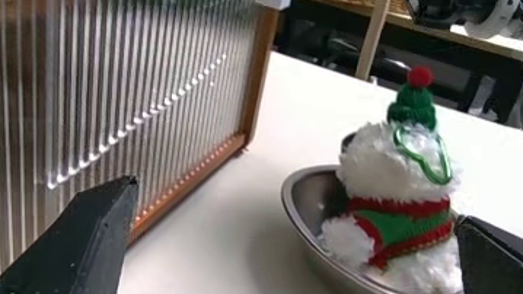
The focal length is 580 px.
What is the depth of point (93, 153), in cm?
26.4
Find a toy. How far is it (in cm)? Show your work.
Location: (395, 191)
Endpoints: (343, 189), (457, 184)
Size in the image = sqrt((457 - 343)^2 + (189 - 184)^2) = 114 px
Physical size ≈ 6.6 cm
Distance = focal length * physical size / size in the image = 580 * 6.6 / 114 = 33.6 cm
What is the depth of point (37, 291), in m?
0.072
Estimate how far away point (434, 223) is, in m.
0.342
